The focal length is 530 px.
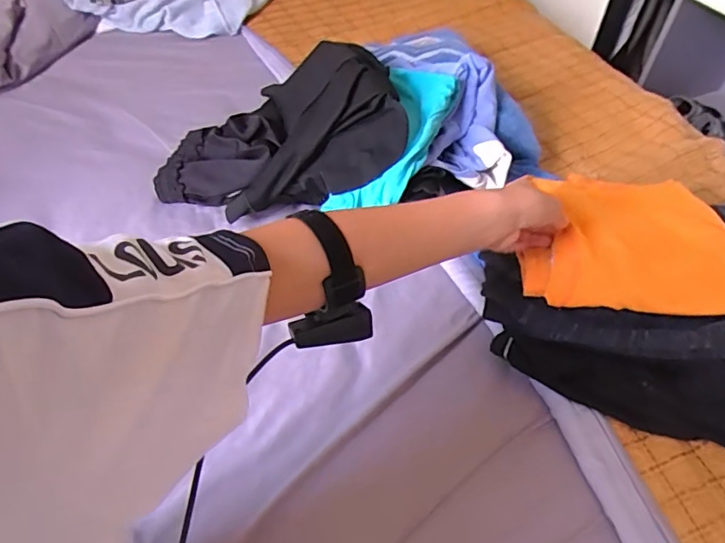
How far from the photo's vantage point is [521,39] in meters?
1.126

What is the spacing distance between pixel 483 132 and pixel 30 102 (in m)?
0.831

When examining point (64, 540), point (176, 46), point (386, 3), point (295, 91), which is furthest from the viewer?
point (386, 3)

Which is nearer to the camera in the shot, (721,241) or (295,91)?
(721,241)

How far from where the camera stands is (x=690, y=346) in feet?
1.865

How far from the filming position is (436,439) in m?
0.573

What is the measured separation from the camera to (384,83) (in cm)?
70.7

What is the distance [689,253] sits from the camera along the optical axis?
595mm

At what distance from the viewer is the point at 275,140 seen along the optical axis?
74.8 cm

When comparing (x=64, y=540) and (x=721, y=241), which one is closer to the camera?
(x=64, y=540)

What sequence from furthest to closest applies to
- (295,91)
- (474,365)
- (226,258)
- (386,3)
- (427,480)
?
1. (386,3)
2. (295,91)
3. (474,365)
4. (427,480)
5. (226,258)

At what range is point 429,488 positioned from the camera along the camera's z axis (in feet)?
1.783

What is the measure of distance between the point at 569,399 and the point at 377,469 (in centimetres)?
23.1

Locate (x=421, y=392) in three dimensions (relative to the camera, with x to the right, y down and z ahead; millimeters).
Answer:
(67, 140, 609)

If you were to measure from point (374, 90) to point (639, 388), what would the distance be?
0.490m

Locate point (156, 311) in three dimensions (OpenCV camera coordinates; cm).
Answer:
(-10.6, 2.0, 26.7)

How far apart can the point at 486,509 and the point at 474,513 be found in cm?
1.3

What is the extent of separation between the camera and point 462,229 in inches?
18.49

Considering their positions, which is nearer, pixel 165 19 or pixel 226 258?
pixel 226 258

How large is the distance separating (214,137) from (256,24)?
1.669 feet

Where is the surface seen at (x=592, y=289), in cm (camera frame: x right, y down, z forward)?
(24.6, 2.0, 57.0)

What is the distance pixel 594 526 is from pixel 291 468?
0.307 meters

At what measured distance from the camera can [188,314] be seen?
29.1 centimetres
